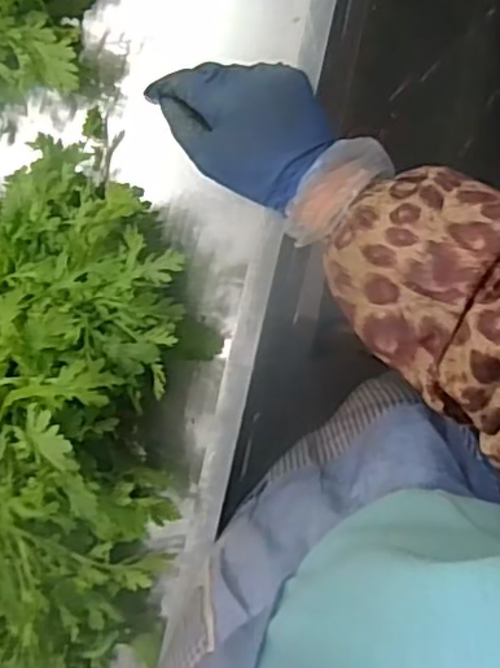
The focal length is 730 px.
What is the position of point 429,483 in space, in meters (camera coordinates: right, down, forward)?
(0.097, 0.078, 0.416)

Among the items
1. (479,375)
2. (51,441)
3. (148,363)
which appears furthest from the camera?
(148,363)

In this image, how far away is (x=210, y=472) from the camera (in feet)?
1.595

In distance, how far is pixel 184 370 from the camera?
1.653 feet

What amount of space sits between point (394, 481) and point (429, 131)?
97.6 cm

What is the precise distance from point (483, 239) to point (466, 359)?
0.061m

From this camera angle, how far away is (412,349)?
38.6cm

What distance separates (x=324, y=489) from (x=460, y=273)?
163 mm

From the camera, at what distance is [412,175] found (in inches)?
15.62

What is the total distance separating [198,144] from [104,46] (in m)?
0.129

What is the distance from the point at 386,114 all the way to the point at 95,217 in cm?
94.1

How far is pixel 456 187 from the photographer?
0.385 metres

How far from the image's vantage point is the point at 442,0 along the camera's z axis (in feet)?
4.060

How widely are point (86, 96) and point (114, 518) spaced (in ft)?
0.936

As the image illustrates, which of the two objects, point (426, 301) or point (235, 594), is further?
point (235, 594)

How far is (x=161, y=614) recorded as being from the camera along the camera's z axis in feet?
1.673

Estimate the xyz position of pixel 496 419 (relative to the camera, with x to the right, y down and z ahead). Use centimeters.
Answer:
(11.2, 3.7, 34.5)

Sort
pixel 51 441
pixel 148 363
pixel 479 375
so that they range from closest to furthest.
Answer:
pixel 479 375
pixel 51 441
pixel 148 363

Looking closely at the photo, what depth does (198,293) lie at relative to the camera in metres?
0.500

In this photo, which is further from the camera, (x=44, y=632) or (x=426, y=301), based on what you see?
(x=44, y=632)

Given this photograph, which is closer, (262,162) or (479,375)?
(479,375)

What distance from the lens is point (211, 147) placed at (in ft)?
1.416

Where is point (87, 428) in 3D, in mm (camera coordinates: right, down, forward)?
(-96, 53, 436)
